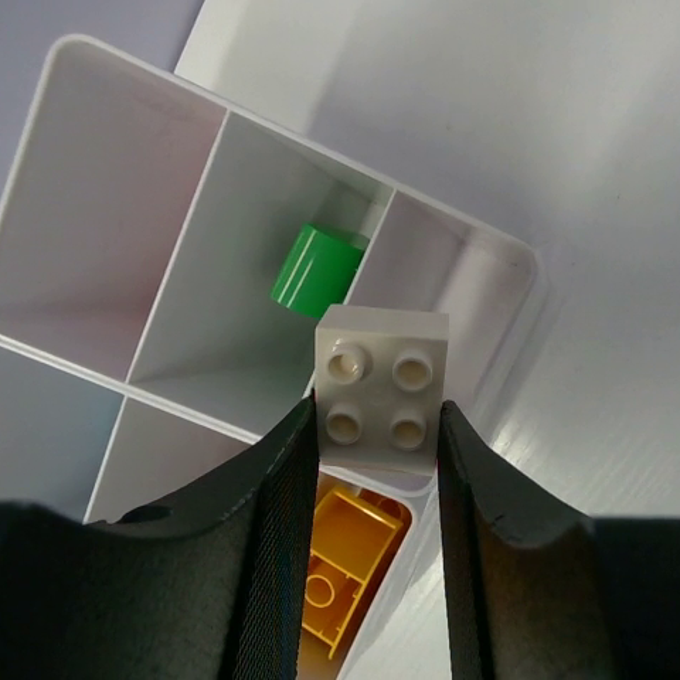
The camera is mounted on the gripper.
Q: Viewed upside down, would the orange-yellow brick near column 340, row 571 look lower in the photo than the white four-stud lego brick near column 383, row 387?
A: No.
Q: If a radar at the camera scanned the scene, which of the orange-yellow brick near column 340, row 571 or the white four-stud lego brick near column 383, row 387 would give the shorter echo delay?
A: The white four-stud lego brick.
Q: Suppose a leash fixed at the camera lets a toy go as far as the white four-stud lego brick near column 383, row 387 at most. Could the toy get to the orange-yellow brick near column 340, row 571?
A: No.
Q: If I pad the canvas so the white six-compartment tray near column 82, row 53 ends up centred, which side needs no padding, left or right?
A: Right.
